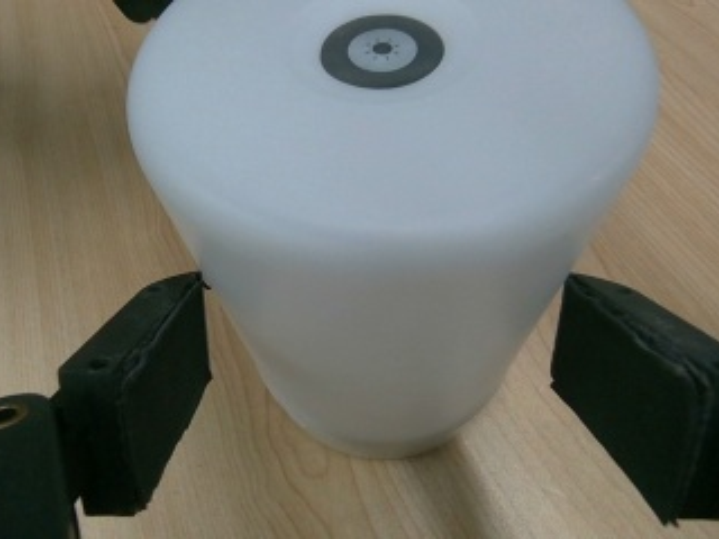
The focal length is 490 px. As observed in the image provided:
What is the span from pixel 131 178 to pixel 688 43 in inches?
11.32

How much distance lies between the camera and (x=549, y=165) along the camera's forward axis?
0.204 ft

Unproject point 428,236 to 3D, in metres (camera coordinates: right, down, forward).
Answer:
(0.008, -0.004, 0.059)

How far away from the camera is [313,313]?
8.5 centimetres

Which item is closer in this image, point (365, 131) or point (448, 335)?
point (365, 131)

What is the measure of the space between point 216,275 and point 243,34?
0.038m

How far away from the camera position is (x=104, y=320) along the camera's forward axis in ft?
0.617

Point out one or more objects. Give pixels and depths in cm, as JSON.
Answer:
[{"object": "cup", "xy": [392, 225], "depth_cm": 5.9}]

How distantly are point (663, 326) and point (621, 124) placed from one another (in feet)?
0.107

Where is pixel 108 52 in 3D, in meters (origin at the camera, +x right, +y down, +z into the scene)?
(-0.147, -0.128, 0.279)

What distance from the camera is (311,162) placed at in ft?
0.207

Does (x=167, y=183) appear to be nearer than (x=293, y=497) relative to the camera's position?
Yes

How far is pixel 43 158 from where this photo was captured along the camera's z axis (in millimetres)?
237

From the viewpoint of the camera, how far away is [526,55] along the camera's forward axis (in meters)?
0.070

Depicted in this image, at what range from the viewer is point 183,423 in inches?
3.23

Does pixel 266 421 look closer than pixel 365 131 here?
No

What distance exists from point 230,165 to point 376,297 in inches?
1.05

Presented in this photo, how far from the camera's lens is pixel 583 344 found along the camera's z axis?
89 millimetres
